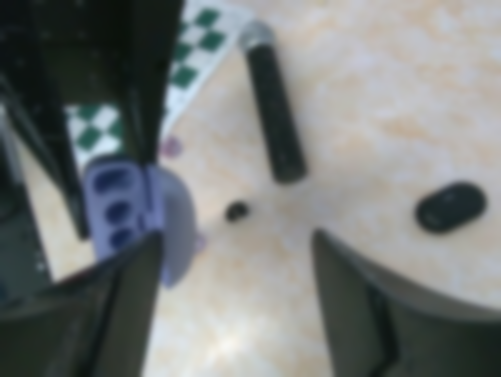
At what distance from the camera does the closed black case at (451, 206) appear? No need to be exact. Approximately 32 cm.
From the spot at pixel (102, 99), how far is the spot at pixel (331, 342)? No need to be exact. Approximately 17 cm.
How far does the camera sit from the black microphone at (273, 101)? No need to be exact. Approximately 40 cm.
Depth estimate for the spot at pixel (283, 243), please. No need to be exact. Approximately 37 cm.
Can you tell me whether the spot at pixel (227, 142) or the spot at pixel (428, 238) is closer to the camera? The spot at pixel (428, 238).
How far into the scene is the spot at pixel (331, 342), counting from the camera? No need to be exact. Approximately 12 cm.
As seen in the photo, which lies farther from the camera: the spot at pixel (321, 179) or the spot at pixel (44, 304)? The spot at pixel (321, 179).
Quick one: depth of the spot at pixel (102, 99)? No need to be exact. Approximately 19 cm.
